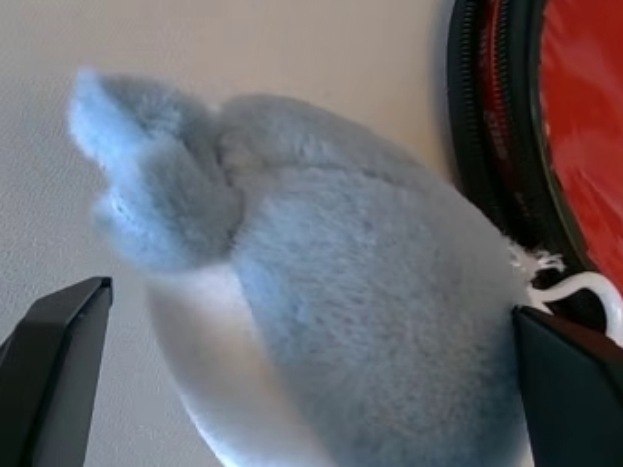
camera range to the surface at (381,230): 0.126 meters
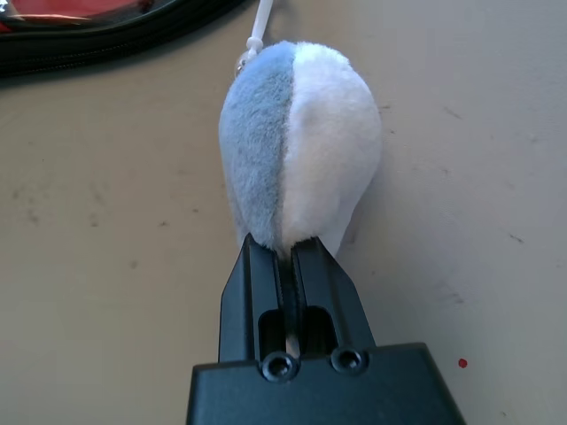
camera range to the surface at (392,165): 0.157 meters
